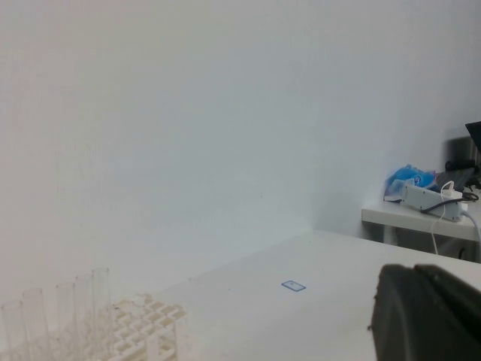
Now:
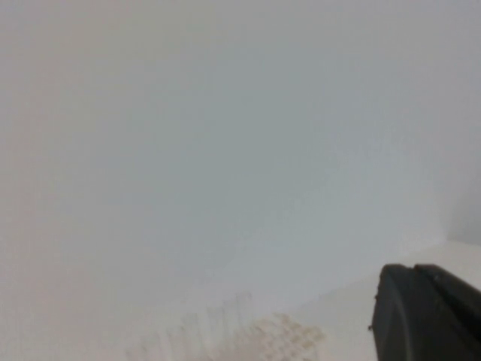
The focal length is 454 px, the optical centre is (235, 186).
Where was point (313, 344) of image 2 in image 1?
[172, 321]
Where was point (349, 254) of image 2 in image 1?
[223, 236]
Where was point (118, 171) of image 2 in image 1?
out of view
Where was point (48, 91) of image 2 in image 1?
out of view
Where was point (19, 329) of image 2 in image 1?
out of view
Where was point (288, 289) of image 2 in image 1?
[158, 271]
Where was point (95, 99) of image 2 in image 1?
out of view
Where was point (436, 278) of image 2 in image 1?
on the gripper
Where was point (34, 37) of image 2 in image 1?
out of view
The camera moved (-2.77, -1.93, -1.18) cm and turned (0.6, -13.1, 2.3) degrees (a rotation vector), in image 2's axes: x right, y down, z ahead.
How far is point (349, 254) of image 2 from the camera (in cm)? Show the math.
In image 1: (223, 236)
Lens distortion: small
Corrected for the turn = (223, 236) rotated by (-0.6, 13.1, -2.3) degrees = (330, 240)
Shift in x = 330 − 349 = -19 px
Pixels from centre = 330 − 235 = 95 px
Depth = (focal length × move right − pixels from centre × move ahead) / shift = (454 × (-2.77) − 95 × (-1.18)) / (-19) = (-1257.58 − (-112.1)) / (-19) = -1145.48 / (-19) = 60.3 cm
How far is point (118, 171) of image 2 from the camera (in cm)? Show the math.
In image 1: out of view, so can't triangulate
Estimated depth ≈ 45.7 cm
